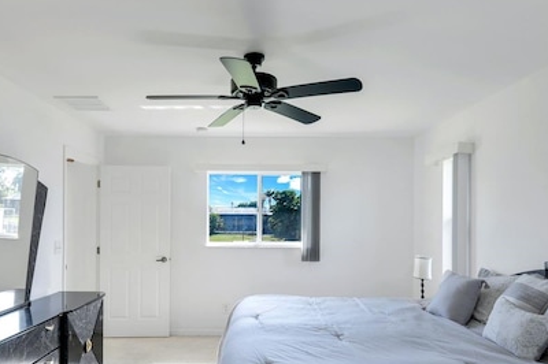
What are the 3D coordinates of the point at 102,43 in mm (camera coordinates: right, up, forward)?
(-1020, 813, 2560)

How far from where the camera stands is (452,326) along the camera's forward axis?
2716mm

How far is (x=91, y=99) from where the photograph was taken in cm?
369

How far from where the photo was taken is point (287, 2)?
7.05ft

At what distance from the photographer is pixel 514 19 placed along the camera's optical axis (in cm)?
242

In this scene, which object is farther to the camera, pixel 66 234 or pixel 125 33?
pixel 66 234

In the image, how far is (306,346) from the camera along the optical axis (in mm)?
2170

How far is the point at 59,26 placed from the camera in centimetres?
235

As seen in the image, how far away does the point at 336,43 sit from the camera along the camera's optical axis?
2.63m

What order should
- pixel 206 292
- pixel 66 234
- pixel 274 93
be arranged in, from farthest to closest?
pixel 206 292, pixel 66 234, pixel 274 93

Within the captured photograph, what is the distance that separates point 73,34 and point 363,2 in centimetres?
158

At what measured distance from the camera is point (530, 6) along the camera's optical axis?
2.28 meters

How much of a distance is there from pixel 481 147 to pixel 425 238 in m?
1.45

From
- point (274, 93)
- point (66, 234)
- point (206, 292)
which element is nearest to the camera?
point (274, 93)

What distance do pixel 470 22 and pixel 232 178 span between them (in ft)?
11.3

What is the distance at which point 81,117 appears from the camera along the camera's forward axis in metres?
4.35

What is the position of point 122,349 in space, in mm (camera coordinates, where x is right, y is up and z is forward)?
(-1599, -1772, 4282)

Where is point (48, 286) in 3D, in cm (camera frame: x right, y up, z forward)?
(-208, -97, 375)

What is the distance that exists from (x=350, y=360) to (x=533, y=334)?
954mm

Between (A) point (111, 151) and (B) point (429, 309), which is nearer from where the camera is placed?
(B) point (429, 309)

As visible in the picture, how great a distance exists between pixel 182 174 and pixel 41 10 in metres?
3.12

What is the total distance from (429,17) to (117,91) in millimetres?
2342
